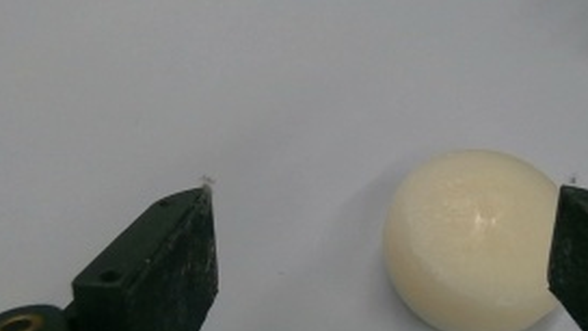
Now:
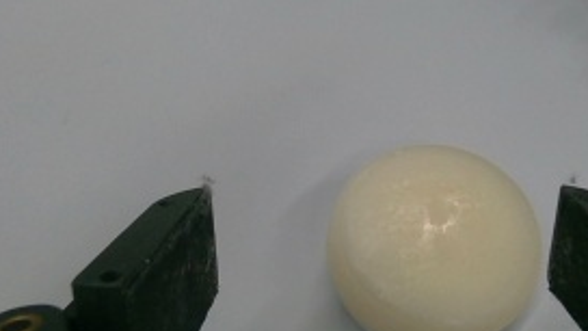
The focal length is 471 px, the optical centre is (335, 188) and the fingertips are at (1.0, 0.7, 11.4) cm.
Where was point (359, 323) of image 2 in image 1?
[410, 306]
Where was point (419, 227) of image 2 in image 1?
[471, 220]
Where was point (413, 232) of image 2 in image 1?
[466, 224]
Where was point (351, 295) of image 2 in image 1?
[406, 279]
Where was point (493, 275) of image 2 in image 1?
[539, 265]
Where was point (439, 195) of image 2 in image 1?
[488, 193]
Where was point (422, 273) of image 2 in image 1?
[475, 260]
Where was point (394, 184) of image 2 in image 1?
[447, 182]
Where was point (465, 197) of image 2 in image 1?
[511, 195]
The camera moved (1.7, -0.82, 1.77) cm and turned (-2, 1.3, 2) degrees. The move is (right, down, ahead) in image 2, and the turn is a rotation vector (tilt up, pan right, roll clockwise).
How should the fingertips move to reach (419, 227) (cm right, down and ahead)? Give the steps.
Match in image 1: (471, 220)
Lens distortion: small
Without the rotation = (471, 220) rotated by (2, -1.3, -2) degrees = (460, 199)
Shift in x = 460 - 419 = 41 px
Pixels from centre = 460 - 335 = 125 px
Depth = (focal length * move right - pixels from centre * move ahead) / shift = (471 * 1.7 - 125 * 1.77) / 41 = (800.7 - 221.25) / 41 = 579.45 / 41 = 14.1 cm
Right of the camera = (x - centre x) * depth / focal length = (419 - 335) * 14.1 / 471 = 2.5 cm
Down from the camera = (y - centre y) * depth / focal length = (227 - 188) * 14.1 / 471 = 1.2 cm
Offset = (right, down, depth) - fingertips = (2.5, 1.2, 14.1) - (1.0, 0.7, 11.4) = (1.5, 0.5, 2.7) cm
Would the fingertips close on that exact spot? no
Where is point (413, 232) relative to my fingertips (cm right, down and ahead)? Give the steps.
Match in image 1: (466, 224)
Lens distortion: small
Without the rotation = (466, 224) rotated by (2, -1.3, -2) degrees = (455, 203)
Shift in x = 455 - 413 = 42 px
Pixels from centre = 455 - 335 = 120 px
Depth = (focal length * move right - pixels from centre * move ahead) / shift = (471 * 1.7 - 120 * 1.77) / 42 = (800.7 - 212.4) / 42 = 588.3 / 42 = 14.0 cm
Right of the camera = (x - centre x) * depth / focal length = (413 - 335) * 14.0 / 471 = 2.3 cm
Down from the camera = (y - centre y) * depth / focal length = (232 - 188) * 14.0 / 471 = 1.3 cm
Offset = (right, down, depth) - fingertips = (2.3, 1.3, 14.0) - (1.0, 0.7, 11.4) = (1.3, 0.6, 2.6) cm
Would the fingertips close on that exact spot? no
